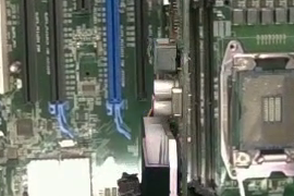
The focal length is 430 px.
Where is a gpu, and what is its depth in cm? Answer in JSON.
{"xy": [157, 178], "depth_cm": 13.1}
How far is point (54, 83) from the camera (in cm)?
30.5
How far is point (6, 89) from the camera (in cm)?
30.3
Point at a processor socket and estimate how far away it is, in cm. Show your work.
Position in the image: (273, 111)
Edge pixels: (269, 53), (271, 174)
Size in the image = sqrt((271 - 269)**2 + (174 - 53)**2) = 121 px
True size ~ 8.8 cm
Distance = focal length * true size / size in the image = 430 * 8.8 / 121 = 31.3 cm
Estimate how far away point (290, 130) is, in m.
0.318
